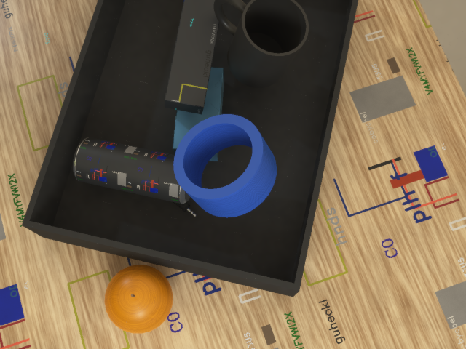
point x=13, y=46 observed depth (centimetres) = 77.7
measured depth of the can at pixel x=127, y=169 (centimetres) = 66.6
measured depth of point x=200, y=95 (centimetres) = 67.0
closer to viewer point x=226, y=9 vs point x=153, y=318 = point x=153, y=318
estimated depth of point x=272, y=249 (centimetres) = 69.7
